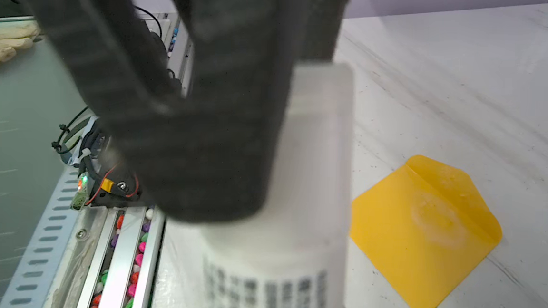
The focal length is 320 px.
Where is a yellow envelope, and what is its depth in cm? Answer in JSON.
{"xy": [424, 229], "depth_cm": 31.5}
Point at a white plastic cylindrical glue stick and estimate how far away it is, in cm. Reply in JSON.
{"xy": [278, 285], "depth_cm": 4.8}
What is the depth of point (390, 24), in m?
0.587
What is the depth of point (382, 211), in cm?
33.1
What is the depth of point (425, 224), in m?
0.319
